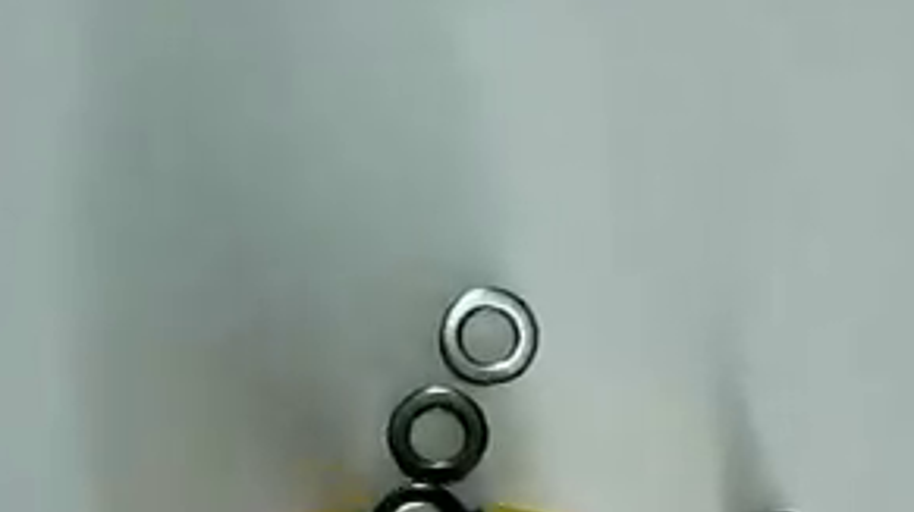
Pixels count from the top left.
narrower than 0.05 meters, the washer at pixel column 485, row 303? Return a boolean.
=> True
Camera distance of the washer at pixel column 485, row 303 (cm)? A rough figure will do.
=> The washer at pixel column 485, row 303 sits about 13 centimeters away.
